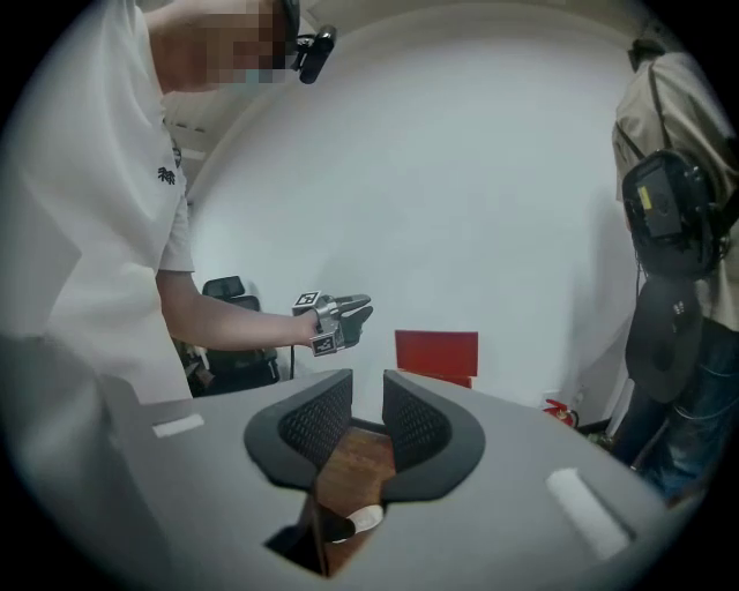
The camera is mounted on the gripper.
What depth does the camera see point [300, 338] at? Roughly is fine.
Its depth is about 0.35 m.
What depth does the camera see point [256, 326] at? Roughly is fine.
Its depth is about 0.32 m.
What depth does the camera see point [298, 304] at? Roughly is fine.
Its depth is about 0.39 m.
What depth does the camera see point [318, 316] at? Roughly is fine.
Its depth is about 0.37 m.
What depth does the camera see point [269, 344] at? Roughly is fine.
Its depth is about 0.33 m.
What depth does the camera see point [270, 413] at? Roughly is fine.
Its depth is about 0.06 m.
